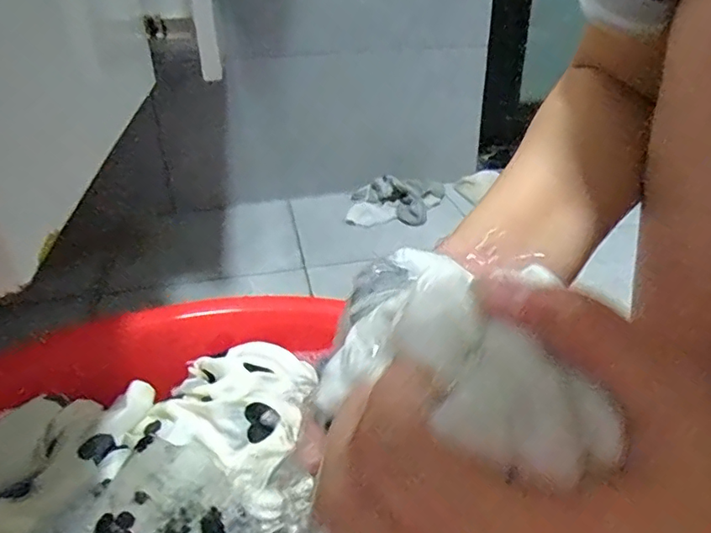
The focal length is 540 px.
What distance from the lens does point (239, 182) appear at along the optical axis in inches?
37.71

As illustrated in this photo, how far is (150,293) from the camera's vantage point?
74.0 centimetres

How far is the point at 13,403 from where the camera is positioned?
382 mm

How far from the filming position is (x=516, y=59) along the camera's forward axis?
1057mm

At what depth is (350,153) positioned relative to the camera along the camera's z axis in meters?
1.005

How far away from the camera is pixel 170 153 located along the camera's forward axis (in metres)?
0.824

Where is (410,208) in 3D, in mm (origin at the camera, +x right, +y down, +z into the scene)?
(97, -101, 948)

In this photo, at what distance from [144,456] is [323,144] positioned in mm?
746

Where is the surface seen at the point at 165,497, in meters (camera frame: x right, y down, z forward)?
(-0.107, 0.130, 0.300)

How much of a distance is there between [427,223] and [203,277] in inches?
15.07

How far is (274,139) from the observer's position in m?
0.931

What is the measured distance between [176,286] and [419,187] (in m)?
0.471

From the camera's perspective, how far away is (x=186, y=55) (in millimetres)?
612

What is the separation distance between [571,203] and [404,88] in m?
0.763

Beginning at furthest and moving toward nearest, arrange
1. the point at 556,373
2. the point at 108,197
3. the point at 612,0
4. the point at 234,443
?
the point at 108,197
the point at 234,443
the point at 612,0
the point at 556,373

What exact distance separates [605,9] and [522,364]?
0.784 feet

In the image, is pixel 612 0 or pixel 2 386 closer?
pixel 612 0

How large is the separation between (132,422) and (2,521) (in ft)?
0.292

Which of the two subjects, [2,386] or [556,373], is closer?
[556,373]

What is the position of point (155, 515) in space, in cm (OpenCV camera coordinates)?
(-11.1, 13.8, 29.5)

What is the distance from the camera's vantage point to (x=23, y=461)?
0.338m

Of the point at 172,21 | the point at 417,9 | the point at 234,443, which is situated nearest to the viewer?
the point at 234,443

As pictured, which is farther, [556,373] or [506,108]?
[506,108]
